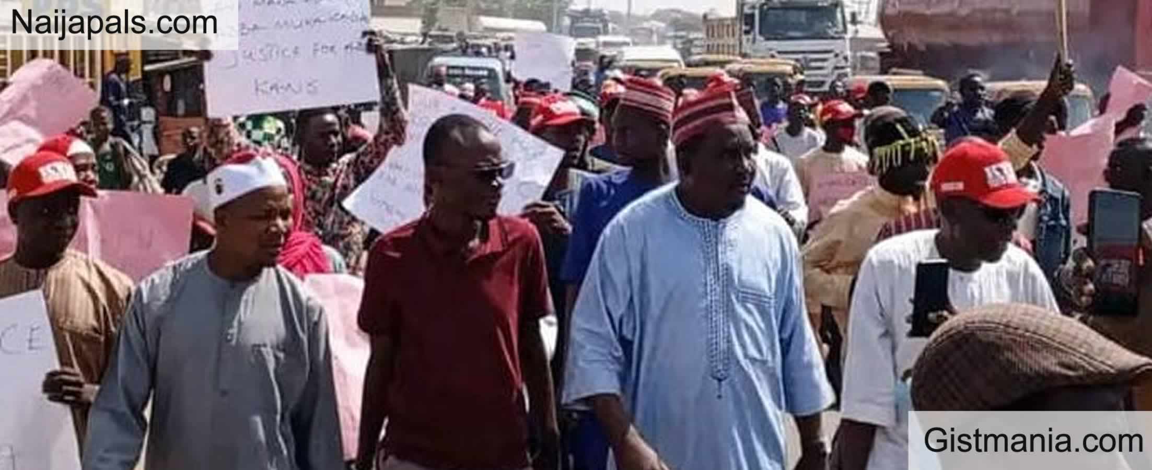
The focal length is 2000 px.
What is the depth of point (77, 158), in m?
6.04
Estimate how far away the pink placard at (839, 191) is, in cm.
1026.6
